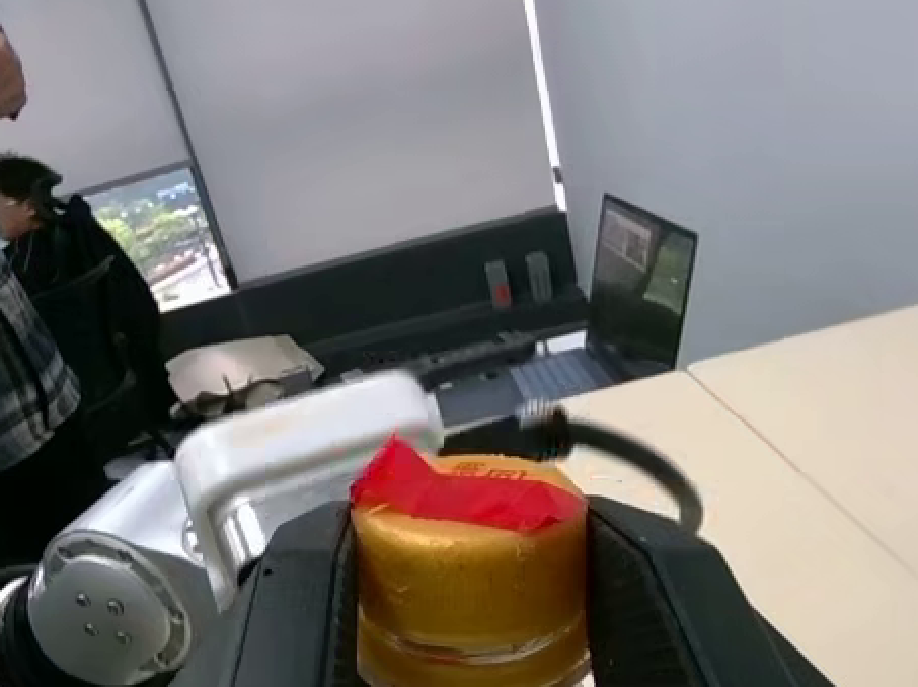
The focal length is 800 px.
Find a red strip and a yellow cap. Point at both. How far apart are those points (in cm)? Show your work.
Red strip: pixel (402, 483), depth ~ 10.0 cm
Yellow cap: pixel (469, 608), depth ~ 8.7 cm
Gap across the image ~ 1.5 cm
Depth gap = 10.0 - 8.7 = 1.3 cm
Total distance = sqrt(gap across the image**2 + depth gap**2) = sqrt(1.5**2 + 1.3**2) = 2.0 cm
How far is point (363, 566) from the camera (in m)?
0.093
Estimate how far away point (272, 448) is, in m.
0.142
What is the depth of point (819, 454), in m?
0.507
